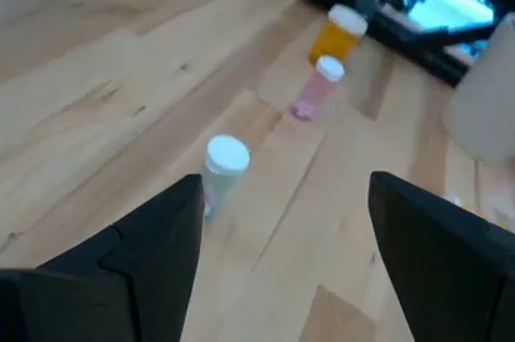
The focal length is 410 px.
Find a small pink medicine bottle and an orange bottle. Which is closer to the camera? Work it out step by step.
Small pink medicine bottle: at (329, 71), depth ≈ 36.2 cm
Orange bottle: at (343, 30), depth ≈ 45.0 cm
Depths: 36.2 < 45.0
Closer: small pink medicine bottle
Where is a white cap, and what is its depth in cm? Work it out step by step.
Pixel: (226, 152)
Endpoints: (206, 155), (249, 155)
Apparent size = 249 - 206 = 43 px
Real size ≈ 2.6 cm
Distance = focal length × real size / apparent size = 410 × 2.6 / 43 = 24.8 cm
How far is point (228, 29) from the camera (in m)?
0.467
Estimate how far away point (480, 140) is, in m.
0.467
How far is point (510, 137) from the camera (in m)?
0.449
